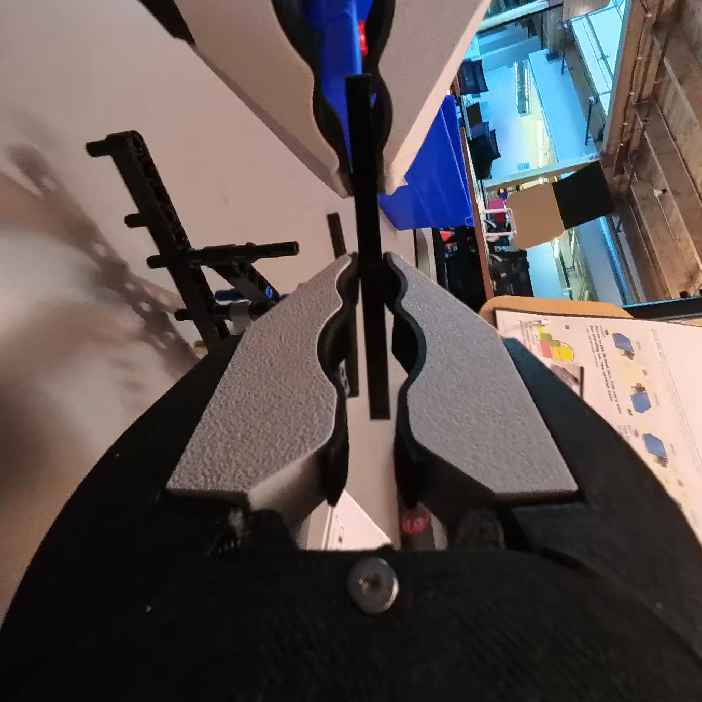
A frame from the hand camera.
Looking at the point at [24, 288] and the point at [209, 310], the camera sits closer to the point at [24, 288].
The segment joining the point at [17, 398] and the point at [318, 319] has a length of 0.086m.
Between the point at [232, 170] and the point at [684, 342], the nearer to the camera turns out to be the point at [232, 170].
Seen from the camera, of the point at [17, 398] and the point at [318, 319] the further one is the point at [17, 398].
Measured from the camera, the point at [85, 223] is 0.139m away.
